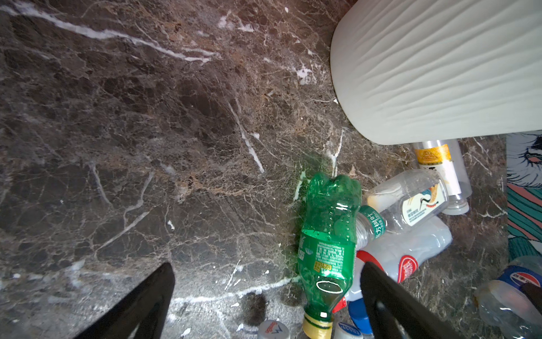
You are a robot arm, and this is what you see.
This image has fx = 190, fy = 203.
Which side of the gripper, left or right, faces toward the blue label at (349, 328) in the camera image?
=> right
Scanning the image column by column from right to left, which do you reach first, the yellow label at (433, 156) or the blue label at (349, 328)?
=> the yellow label
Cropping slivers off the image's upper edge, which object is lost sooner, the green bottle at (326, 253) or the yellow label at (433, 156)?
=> the yellow label
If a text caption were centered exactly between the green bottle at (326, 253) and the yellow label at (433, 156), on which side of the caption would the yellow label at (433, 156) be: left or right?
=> right
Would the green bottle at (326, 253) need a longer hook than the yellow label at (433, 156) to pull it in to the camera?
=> no
